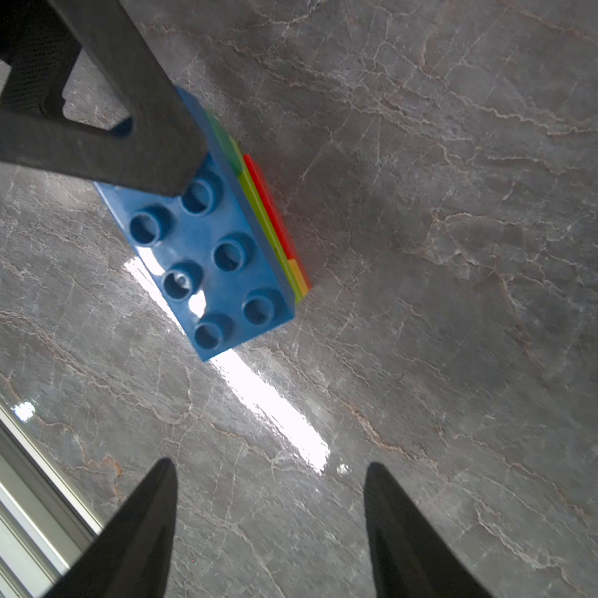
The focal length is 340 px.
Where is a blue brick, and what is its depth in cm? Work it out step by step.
Pixel: (197, 237)
Edge pixels: (136, 253), (246, 199)
Apparent size = sqrt((246 - 136)^2 + (253 - 199)^2) = 123 px
Physical size: about 3.3 cm
Depth = focal length * physical size / apparent size = 340 * 3.3 / 123 = 9.1 cm
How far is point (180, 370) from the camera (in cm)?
18.4
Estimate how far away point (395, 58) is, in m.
0.150
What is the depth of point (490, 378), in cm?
15.3
